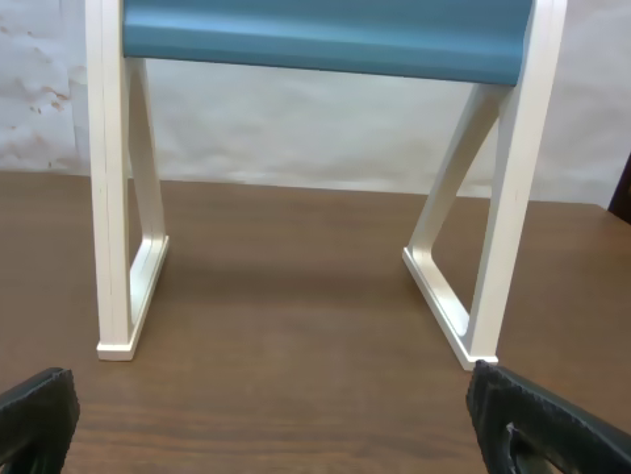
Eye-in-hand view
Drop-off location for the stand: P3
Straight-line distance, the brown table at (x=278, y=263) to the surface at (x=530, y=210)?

~16.4 inches

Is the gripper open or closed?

The gripper is open.

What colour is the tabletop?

Brown

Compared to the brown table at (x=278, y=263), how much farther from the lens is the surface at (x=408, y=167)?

~7.6 inches

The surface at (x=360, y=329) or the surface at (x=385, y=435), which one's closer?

the surface at (x=385, y=435)

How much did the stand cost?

I can't tell the stand's price from the photo.

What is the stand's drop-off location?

P3

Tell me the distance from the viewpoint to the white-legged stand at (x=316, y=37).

~11.0 inches

